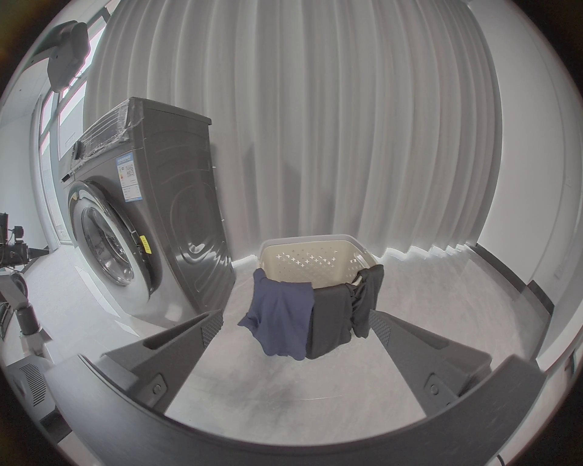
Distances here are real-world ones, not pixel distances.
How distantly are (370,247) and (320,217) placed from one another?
0.463m

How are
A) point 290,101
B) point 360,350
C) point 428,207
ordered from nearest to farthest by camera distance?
point 360,350 < point 290,101 < point 428,207

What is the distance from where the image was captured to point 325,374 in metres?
0.445

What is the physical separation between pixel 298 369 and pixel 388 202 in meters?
0.994

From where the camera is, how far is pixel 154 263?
0.358 metres

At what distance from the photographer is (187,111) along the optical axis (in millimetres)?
377

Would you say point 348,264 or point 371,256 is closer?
point 371,256

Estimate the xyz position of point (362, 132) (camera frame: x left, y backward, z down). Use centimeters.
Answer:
(-38.1, -72.2, -54.1)

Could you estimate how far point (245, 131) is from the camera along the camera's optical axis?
708 millimetres

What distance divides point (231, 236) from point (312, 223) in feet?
1.649

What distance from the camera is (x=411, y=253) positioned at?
1.107 meters

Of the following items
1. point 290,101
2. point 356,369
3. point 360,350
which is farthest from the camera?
point 290,101

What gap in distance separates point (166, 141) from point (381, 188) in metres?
1.022

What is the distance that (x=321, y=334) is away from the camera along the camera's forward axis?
0.438 meters

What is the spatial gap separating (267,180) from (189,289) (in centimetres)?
63.6

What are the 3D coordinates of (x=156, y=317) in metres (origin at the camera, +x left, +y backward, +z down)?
(0.597, -0.508, 0.375)

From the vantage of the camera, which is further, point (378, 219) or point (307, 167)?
point (378, 219)

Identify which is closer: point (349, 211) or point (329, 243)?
point (329, 243)

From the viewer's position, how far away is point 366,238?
993 millimetres

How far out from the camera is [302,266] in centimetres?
69.0

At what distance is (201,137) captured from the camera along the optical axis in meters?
0.492

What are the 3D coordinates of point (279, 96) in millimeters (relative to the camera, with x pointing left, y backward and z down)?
(63, -664, -705)

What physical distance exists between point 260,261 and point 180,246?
25.6 centimetres
